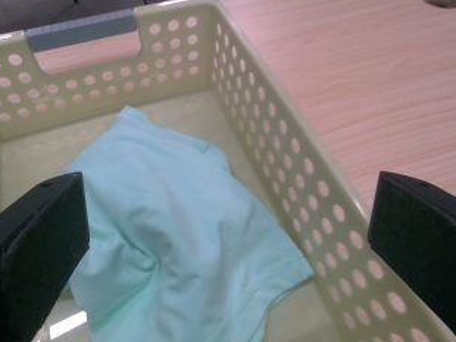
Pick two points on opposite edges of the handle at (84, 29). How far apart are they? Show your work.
Physical span ≈ 7.6 cm
Edge pixels: (29, 41), (134, 20)
Span in pixels = √((134 - 29)² + (41 - 20)²) = 107 px
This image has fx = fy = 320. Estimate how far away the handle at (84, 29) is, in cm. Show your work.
Distance from the camera = focal length × physical span / span in pixels = 320 × 7.6 / 107 = 22.7 cm
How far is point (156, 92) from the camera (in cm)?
29.1
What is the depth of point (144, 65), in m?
0.268
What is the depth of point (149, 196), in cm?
19.4
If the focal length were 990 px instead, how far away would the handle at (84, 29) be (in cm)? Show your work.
Distance from the camera = focal length × physical span / span in pixels = 990 × 7.6 / 107 = 70.3 cm
